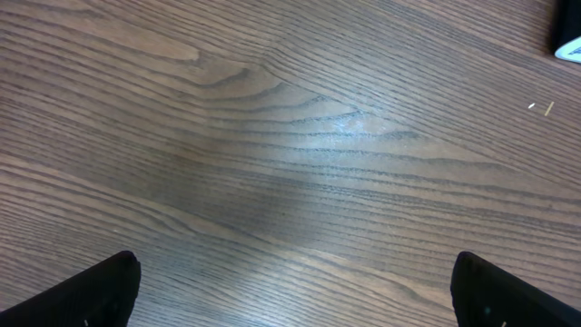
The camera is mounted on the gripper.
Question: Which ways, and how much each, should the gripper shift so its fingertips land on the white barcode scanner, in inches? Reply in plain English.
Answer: To get to the white barcode scanner: 8.6 in to the right, 2.3 in up and 7.1 in forward.

